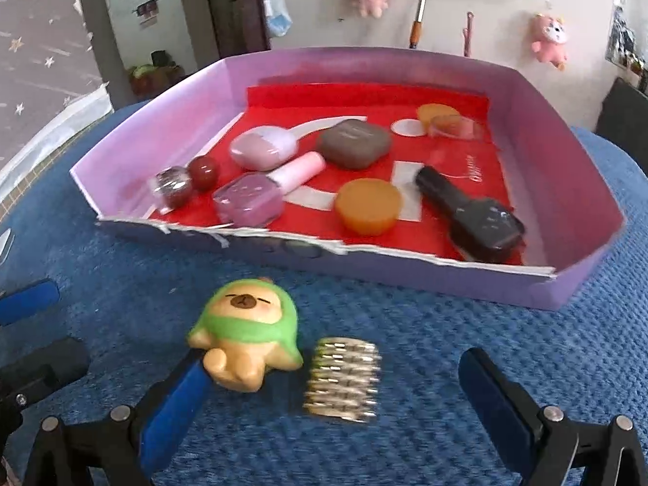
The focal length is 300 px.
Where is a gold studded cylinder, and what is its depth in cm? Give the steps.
Position in the image: (347, 365)
Edges: (310, 372), (377, 384)
Apparent size = √((377 - 310)² + (384 - 372)²) = 68 px
True size ≈ 2.5 cm
Depth = focal length × true size / apparent size = 300 × 2.5 / 68 = 11.0 cm
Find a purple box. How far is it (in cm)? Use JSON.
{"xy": [568, 209], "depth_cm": 12.4}
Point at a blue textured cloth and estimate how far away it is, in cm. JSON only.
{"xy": [263, 479], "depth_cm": 9.4}
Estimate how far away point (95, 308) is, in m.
0.149
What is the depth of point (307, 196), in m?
0.192
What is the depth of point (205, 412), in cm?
11.2
